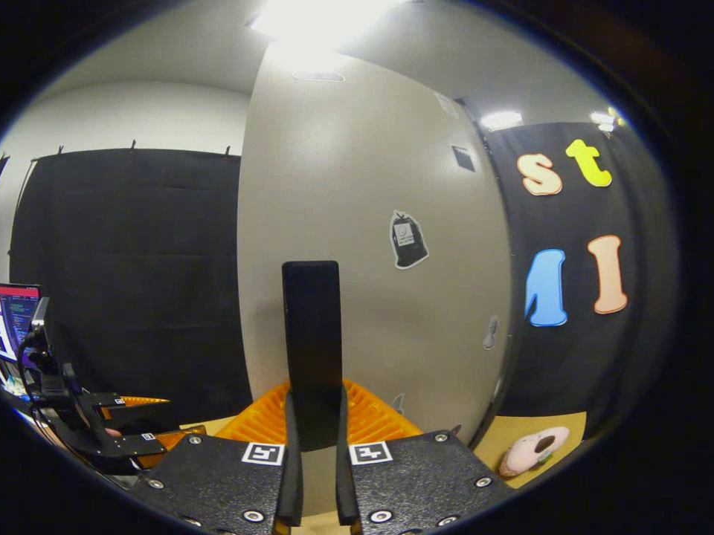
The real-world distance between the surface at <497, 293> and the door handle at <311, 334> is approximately 24.9 centimetres.
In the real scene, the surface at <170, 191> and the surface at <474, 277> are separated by 91.4 centimetres, point to point.
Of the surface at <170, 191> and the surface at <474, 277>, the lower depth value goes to the surface at <474, 277>.
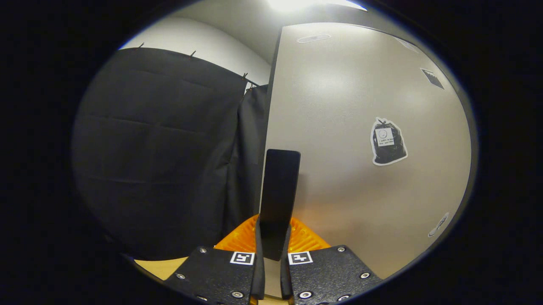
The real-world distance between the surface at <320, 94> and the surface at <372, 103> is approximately 7.0 centimetres.
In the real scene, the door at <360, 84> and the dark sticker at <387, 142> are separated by 9.2 centimetres, point to point.
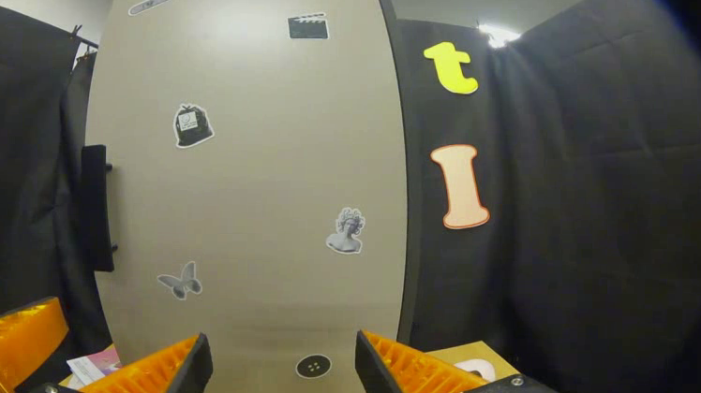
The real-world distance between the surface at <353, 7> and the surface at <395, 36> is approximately 6.9 centimetres.
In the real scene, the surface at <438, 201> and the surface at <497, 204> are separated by 21.7 centimetres, point to point.
